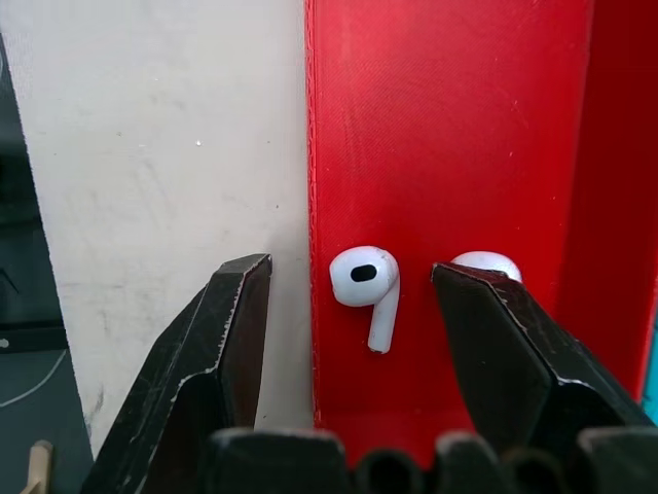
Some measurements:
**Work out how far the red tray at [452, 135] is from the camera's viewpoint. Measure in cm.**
It's 10cm away.

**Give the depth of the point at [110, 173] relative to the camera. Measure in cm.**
About 11cm.

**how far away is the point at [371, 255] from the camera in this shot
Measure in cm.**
Looks like 10cm.

